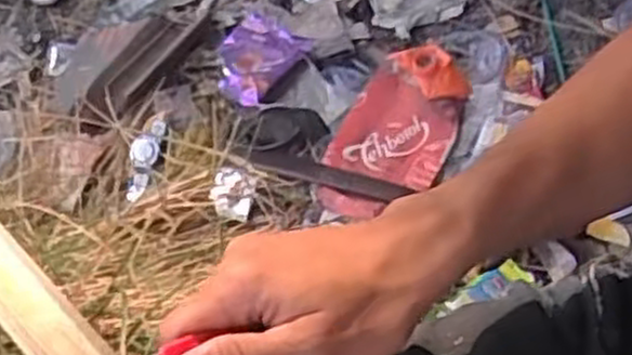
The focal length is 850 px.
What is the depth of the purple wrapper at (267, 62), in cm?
105.1
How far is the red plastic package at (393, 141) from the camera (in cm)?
97.3
